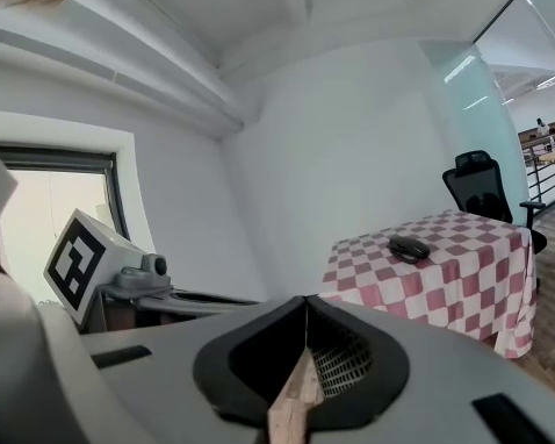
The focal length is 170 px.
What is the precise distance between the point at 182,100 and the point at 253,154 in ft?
2.750

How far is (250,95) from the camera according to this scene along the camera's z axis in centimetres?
164.9

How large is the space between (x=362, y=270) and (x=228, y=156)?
1.737m

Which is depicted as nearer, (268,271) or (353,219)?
(353,219)

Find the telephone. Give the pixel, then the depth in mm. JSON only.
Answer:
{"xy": [409, 249], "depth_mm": 528}

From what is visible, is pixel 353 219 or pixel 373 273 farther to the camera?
pixel 353 219

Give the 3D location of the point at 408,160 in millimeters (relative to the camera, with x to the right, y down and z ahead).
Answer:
(1192, -556, 1284)

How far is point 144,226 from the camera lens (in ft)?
3.086

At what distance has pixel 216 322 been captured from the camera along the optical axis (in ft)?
0.246

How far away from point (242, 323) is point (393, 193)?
1.713 m

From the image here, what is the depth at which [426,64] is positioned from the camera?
0.975 meters

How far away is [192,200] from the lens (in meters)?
1.321

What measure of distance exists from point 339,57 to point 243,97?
1.116m

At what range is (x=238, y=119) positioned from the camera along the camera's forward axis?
1655 millimetres

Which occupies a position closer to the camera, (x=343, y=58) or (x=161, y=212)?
(x=161, y=212)

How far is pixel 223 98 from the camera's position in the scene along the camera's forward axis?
1200 millimetres

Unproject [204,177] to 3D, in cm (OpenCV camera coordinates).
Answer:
(-65.6, -38.9, 151.7)

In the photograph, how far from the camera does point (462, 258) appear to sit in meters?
0.363
